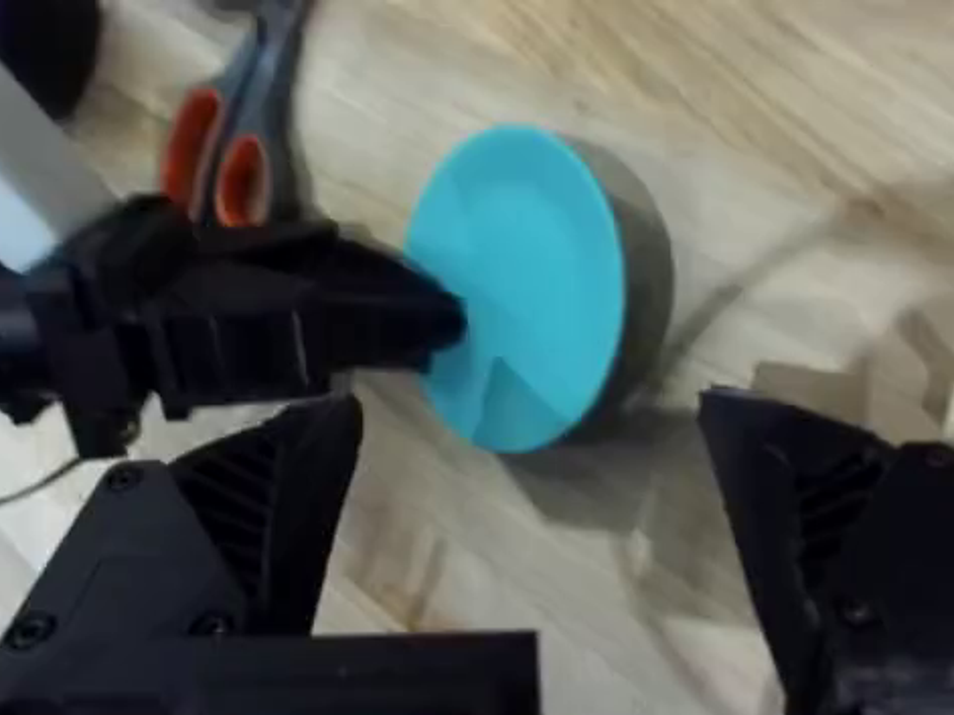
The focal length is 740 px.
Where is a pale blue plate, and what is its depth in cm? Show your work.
Pixel: (513, 235)
Edges: (497, 129), (542, 446)
Apparent span = √((542 − 497)² + (446 − 129)²) = 320 px
Real span ≈ 11.2 cm
Distance = focal length × real span / apparent span = 740 × 11.2 / 320 = 25.9 cm
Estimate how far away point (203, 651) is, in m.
0.104
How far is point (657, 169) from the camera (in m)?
0.259
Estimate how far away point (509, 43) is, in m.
0.283
